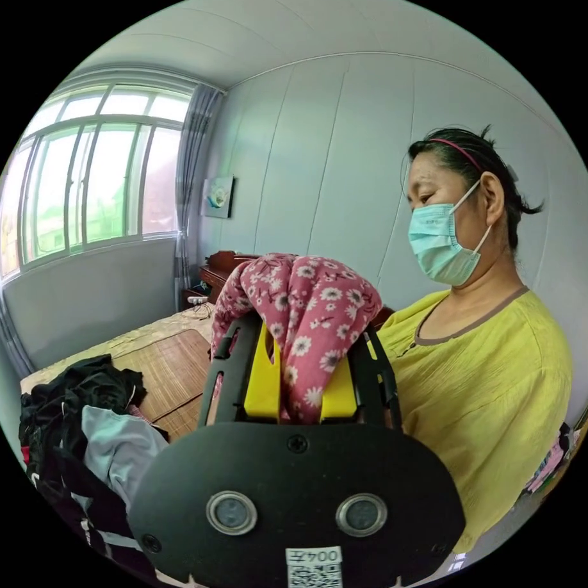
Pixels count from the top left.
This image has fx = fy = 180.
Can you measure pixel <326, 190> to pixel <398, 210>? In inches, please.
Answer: Close to 22.6 in.
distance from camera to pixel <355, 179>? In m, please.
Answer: Approximately 1.171 m.
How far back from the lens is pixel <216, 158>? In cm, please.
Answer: I'd estimate 174.0 cm.
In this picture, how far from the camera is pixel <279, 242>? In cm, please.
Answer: Depth: 164.5 cm.
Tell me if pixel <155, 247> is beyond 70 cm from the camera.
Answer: Yes.
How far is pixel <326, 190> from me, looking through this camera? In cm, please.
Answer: The camera is 130.5 cm from pixel <326, 190>.
